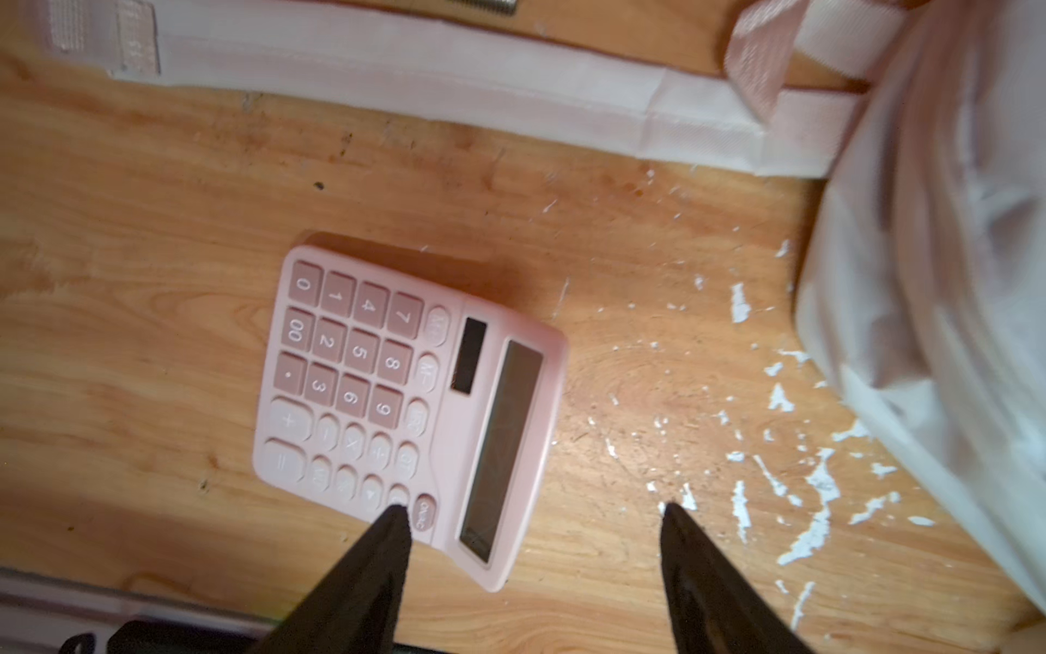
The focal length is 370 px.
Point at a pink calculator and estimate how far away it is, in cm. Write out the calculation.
Position in the image: (407, 397)
Edge pixels: (366, 521), (440, 285)
Apparent size = √((440 − 366)² + (521 − 285)²) = 247 px
Physical size ≈ 11.9 cm
Depth = focal length × physical size ÷ apparent size = 370 × 11.9 ÷ 247 = 17.8 cm
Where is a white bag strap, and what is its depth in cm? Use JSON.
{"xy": [396, 74], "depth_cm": 17.6}
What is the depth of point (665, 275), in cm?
19.1
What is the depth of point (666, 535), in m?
0.090
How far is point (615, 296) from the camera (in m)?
0.193
